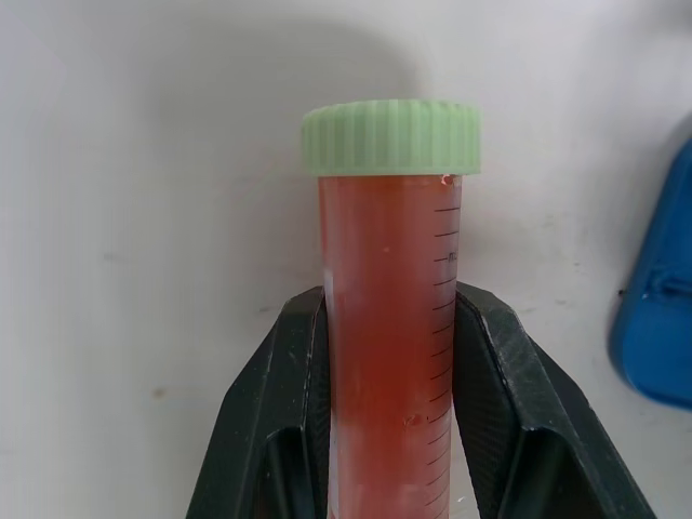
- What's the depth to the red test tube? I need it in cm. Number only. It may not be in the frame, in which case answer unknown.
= 7.7
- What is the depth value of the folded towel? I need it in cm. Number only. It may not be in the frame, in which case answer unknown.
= unknown
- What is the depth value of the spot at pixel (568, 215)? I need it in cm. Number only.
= 11.0
